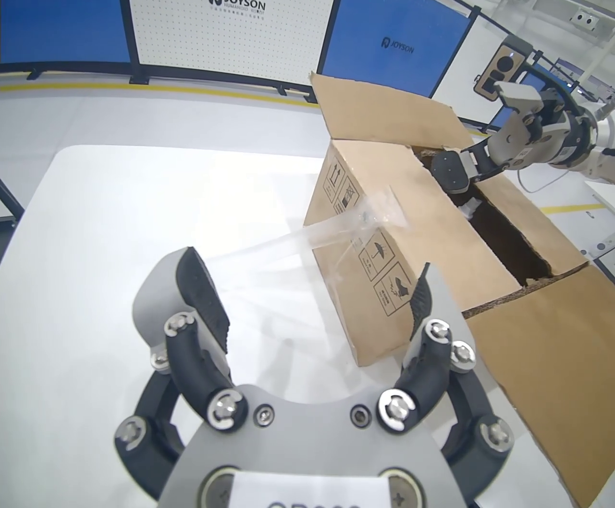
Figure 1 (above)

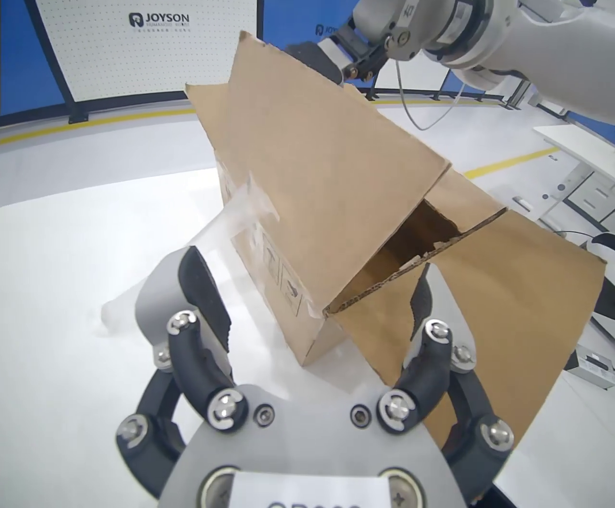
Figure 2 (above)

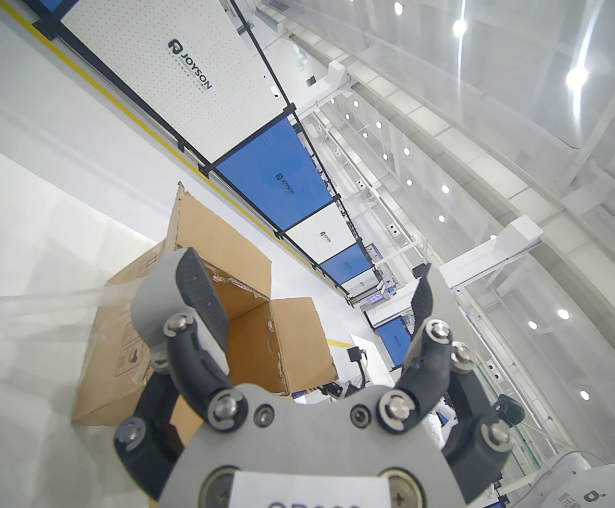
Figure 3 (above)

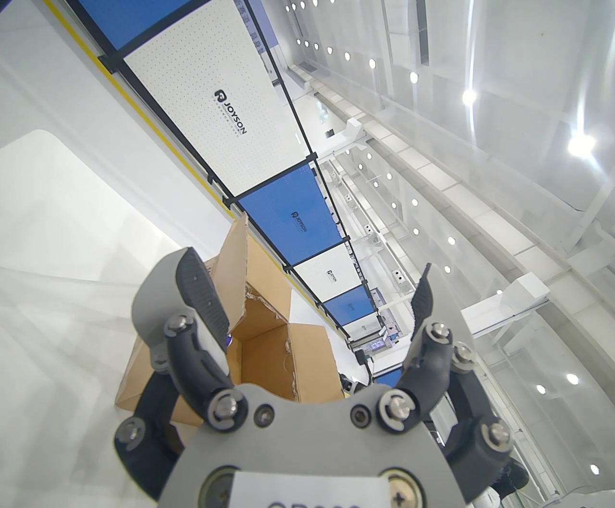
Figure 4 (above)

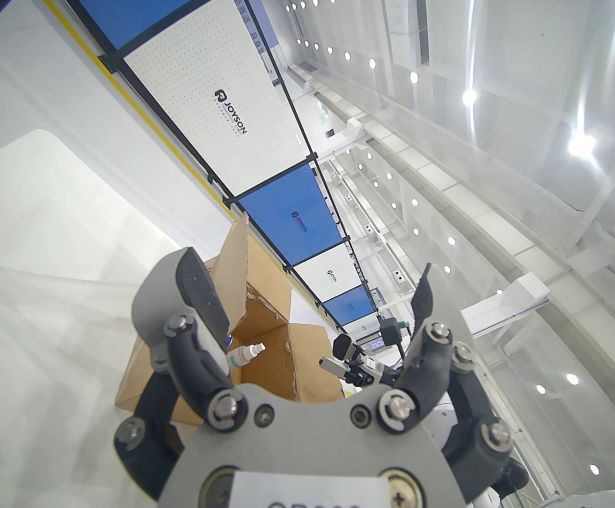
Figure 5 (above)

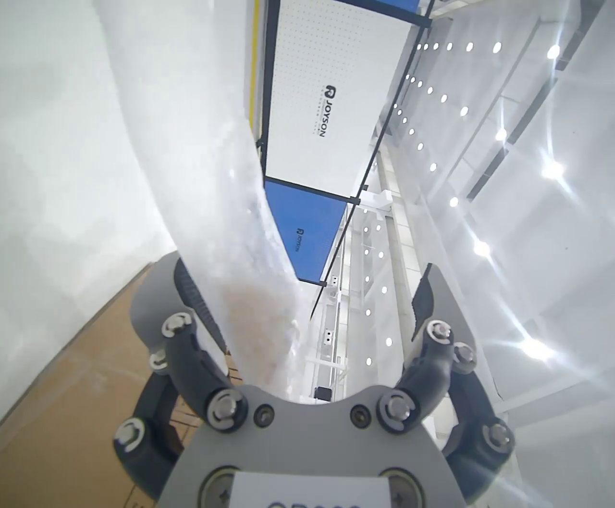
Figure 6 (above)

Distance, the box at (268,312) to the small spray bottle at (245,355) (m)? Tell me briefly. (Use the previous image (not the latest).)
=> Estimated: 0.141 meters.
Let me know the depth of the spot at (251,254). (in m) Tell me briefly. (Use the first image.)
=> 0.342 meters, roughly.
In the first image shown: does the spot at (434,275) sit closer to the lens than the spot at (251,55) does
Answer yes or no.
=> Yes
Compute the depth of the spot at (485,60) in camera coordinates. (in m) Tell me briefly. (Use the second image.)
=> About 0.203 meters from the camera.
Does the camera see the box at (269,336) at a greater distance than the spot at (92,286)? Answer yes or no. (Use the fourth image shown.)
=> Yes
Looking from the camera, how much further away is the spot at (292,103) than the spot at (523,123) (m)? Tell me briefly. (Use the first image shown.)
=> Estimated 1.940 meters.
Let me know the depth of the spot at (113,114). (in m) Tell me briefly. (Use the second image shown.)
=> About 1.736 meters from the camera.
